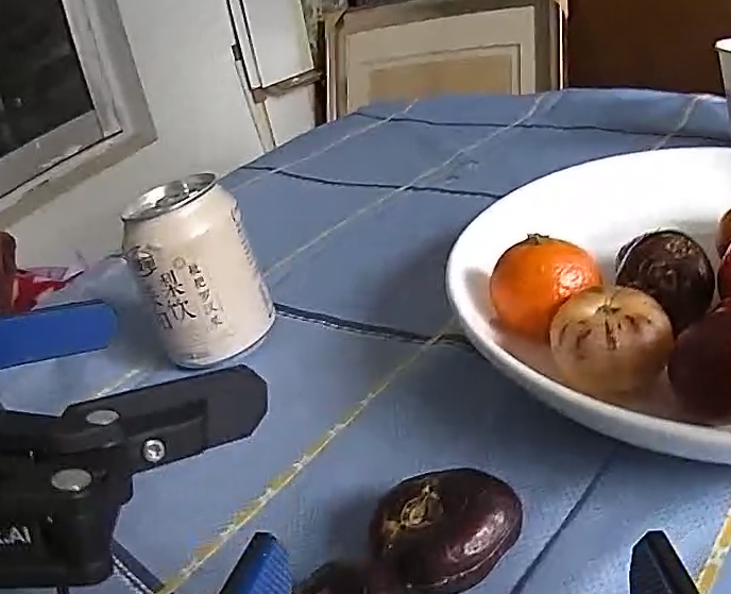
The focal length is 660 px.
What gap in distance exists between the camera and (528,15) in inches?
50.34

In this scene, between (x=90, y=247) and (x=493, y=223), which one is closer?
(x=493, y=223)

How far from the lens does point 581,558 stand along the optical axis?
0.179 m

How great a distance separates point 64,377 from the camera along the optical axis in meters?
0.383

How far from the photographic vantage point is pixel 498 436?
238 mm

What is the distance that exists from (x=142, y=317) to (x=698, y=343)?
34.7cm

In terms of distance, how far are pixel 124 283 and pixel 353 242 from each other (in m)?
0.184

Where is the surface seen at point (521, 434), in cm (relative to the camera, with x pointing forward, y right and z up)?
(23.6, 5.8, -5.1)

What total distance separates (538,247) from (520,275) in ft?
0.049

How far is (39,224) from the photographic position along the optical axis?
1281 mm

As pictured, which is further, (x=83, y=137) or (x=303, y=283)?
(x=83, y=137)

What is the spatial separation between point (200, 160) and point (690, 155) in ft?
4.453

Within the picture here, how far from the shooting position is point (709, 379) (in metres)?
0.185

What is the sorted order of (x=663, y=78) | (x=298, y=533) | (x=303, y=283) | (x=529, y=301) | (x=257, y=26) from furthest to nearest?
(x=257, y=26), (x=663, y=78), (x=303, y=283), (x=529, y=301), (x=298, y=533)

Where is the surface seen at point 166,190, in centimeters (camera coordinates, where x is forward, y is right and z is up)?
(34.3, -10.9, 5.9)

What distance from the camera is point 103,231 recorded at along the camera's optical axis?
4.579ft

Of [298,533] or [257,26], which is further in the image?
[257,26]

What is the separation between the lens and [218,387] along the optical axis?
156mm

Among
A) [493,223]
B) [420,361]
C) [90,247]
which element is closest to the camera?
[420,361]

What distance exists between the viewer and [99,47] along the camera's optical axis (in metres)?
1.367

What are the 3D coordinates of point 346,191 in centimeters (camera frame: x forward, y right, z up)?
(53.3, -1.6, 8.6)

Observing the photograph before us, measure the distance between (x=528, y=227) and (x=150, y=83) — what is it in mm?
1311

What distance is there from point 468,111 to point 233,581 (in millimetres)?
641
